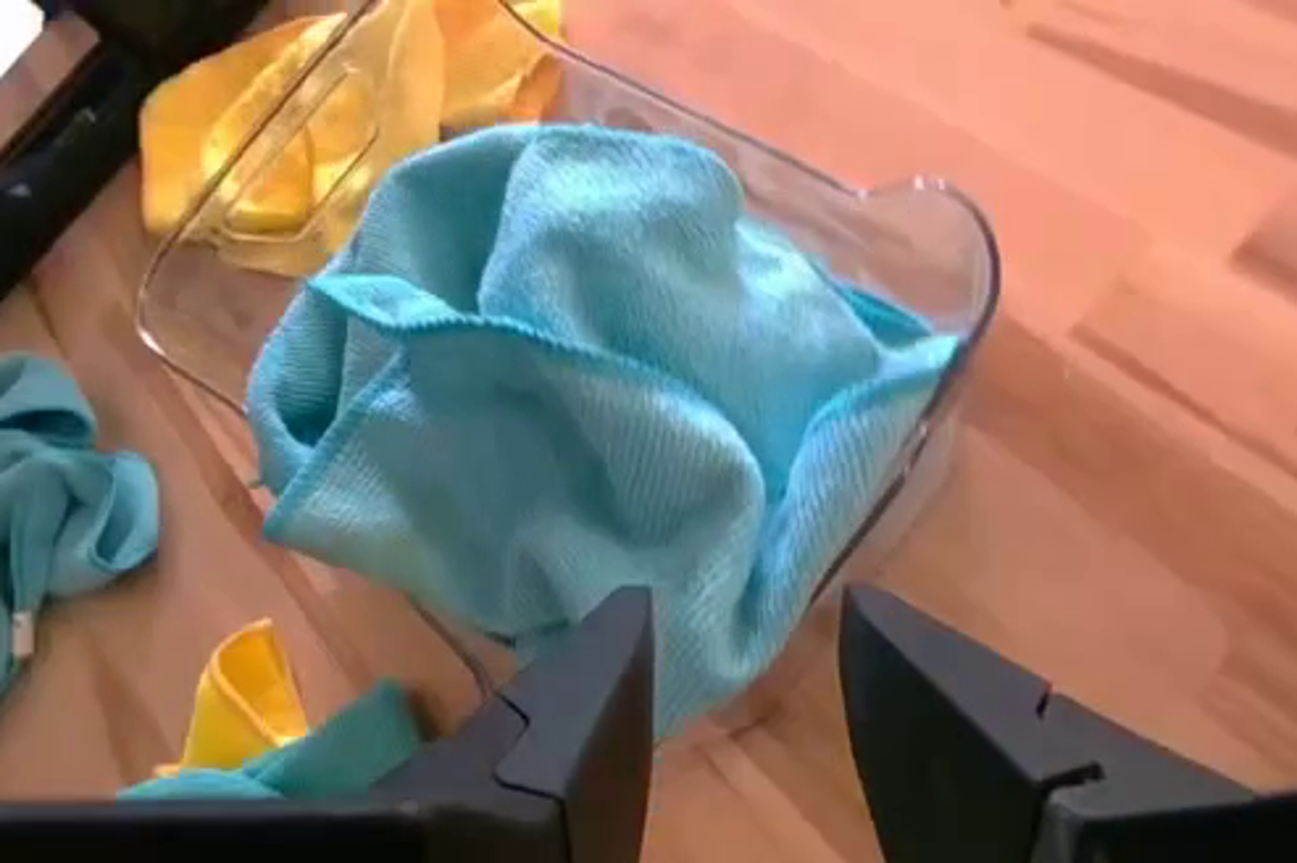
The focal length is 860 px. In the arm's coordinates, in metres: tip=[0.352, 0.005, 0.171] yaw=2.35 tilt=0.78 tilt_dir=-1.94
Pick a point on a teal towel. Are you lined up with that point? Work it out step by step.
Teal towel: pixel (585, 398)
Where the gripper would land if lowered straight down: (929, 714)
Error right in the image ≈ -0.050 m
Error up in the image ≈ 0.058 m
Image right, in the arm's axes = (cos(yaw), sin(yaw)) = (cos(2.35), sin(2.35)) = (-0.703, 0.711)
Image up, in the arm's axes = (-sin(yaw), cos(yaw)) = (-0.711, -0.703)
Move = error right × image right + error up × image up = -0.050 × (-0.703, 0.711) + 0.058 × (-0.711, -0.703) = (-0.006, -0.076) m
New position = tip + move = (0.352, 0.005) + (-0.006, -0.076) = (0.346, -0.071) m
Distance to move = √((-0.006)² + (-0.076)²) = 0.076 m
Lined up (within 0.02 m)? 0.076 ≥ 0.02, so no
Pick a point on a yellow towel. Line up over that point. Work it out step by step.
Yellow towel: pixel (438, 64)
Where the gripper would land if lowered straight down: (929, 714)
Error right in the image ≈ -0.193 m
Error up in the image ≈ 0.296 m
Image right, in the arm's axes = (cos(yaw), sin(yaw)) = (cos(2.35), sin(2.35)) = (-0.703, 0.711)
Image up, in the arm's axes = (-sin(yaw), cos(yaw)) = (-0.711, -0.703)
Move = error right × image right + error up × image up = -0.193 × (-0.703, 0.711) + 0.296 × (-0.711, -0.703) = (-0.075, -0.345) m
New position = tip + move = (0.352, 0.005) + (-0.075, -0.345) = (0.277, -0.340) m
Distance to move = √((-0.075)² + (-0.345)²) = 0.353 m
Lined up before moving (within 0.02 m)? 0.353 ≥ 0.02, so no
